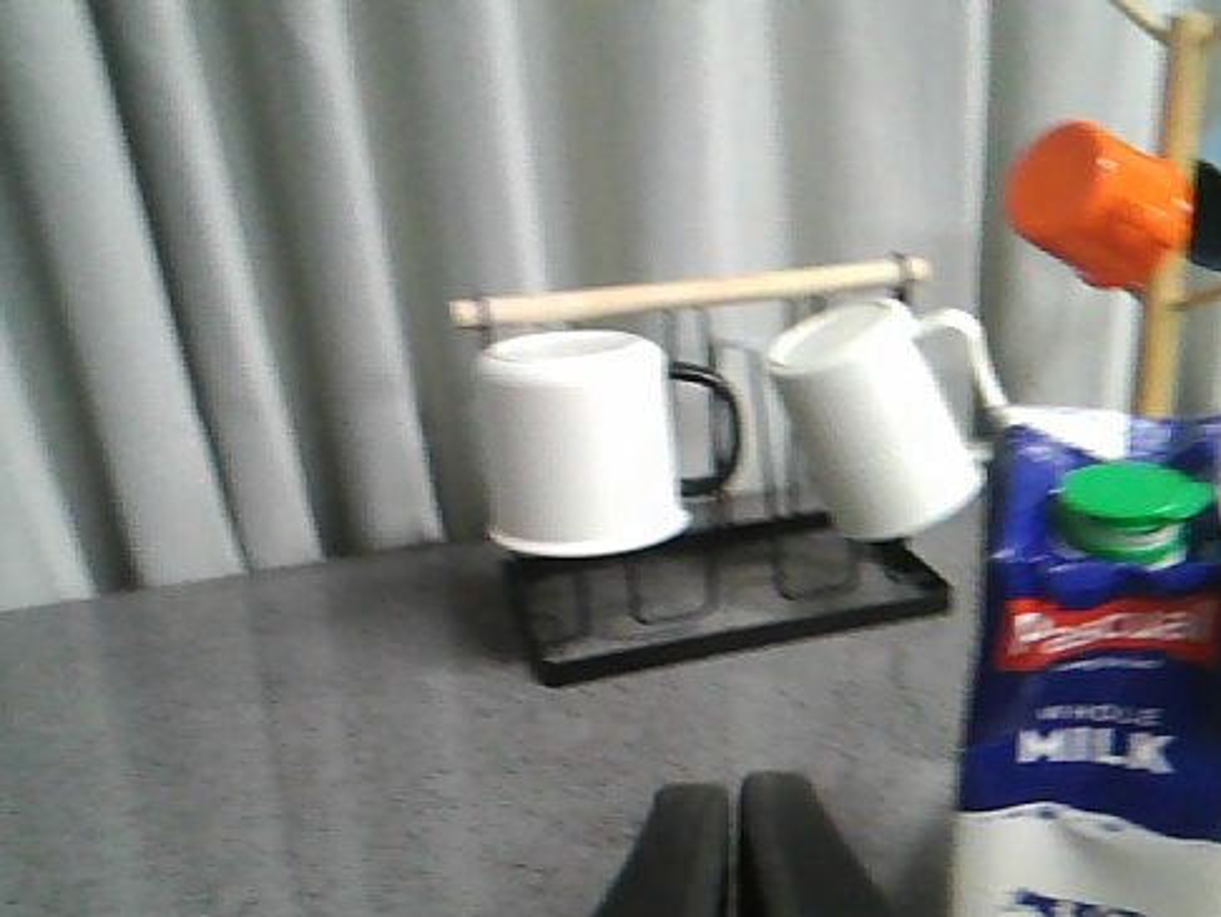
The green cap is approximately 30 mm in width.
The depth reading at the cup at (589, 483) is 552 mm.
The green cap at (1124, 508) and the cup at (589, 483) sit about 307 mm from each other.
